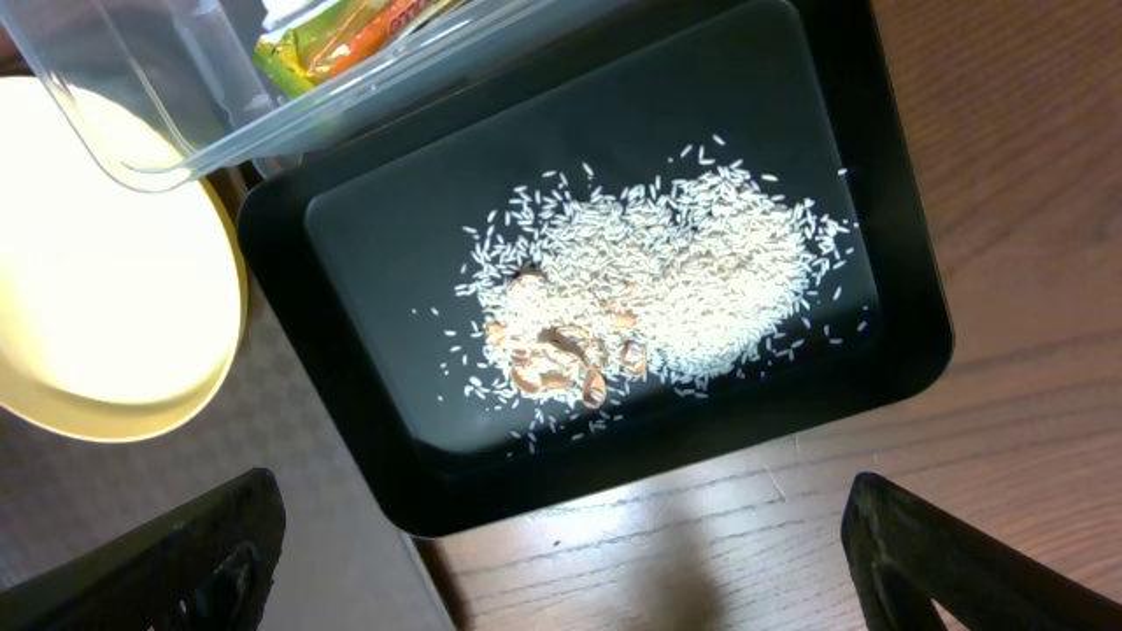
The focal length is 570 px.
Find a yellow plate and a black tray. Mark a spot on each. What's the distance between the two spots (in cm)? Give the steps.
Yellow plate: pixel (123, 270), depth ≈ 30.0 cm
Black tray: pixel (758, 70), depth ≈ 24.4 cm
Gap in the image plane ≈ 32.8 cm
Depth gap = 30.0 - 24.4 = 5.6 cm
Distance = sqrt(gap in the image plane^2 + depth gap^2) = sqrt(32.8^2 + 5.6^2) = 33.3 cm
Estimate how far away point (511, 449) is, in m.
0.31
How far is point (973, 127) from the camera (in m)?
0.24
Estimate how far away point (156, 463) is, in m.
0.33
